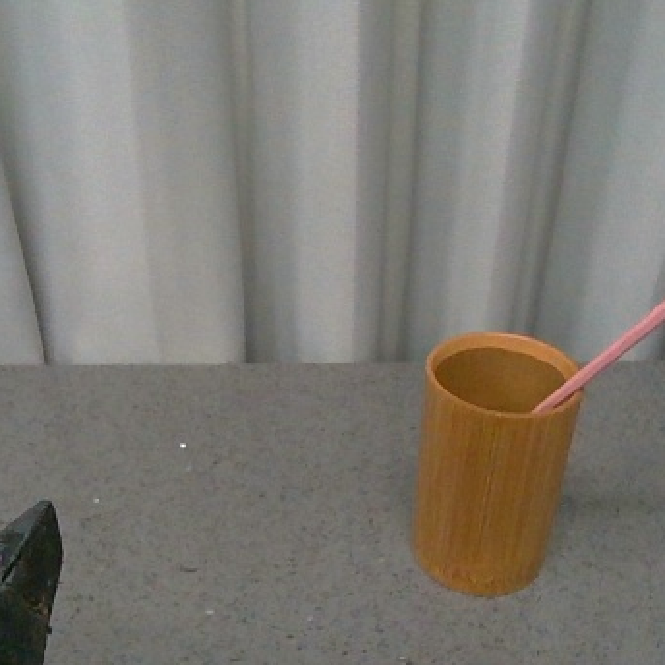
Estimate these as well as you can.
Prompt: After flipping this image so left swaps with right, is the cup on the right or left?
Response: left

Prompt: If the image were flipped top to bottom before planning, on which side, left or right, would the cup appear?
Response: right

